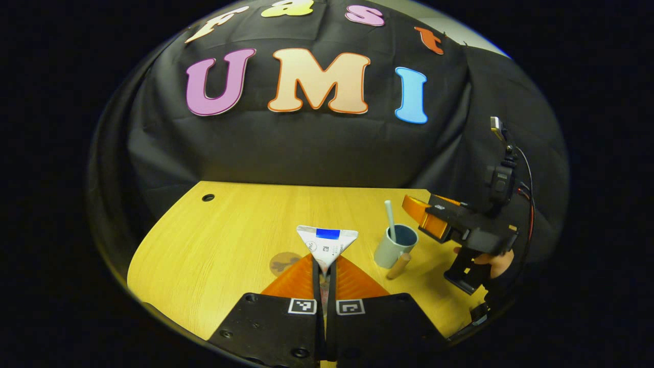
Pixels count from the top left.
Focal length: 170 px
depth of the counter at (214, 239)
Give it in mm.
347 millimetres.

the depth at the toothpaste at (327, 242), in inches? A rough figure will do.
5 inches.

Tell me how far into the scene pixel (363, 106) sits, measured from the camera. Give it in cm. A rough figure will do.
50 centimetres.

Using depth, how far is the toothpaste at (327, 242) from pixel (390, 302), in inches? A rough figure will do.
3 inches.

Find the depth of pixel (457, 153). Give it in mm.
612 millimetres.

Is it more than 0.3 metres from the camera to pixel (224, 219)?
Yes.

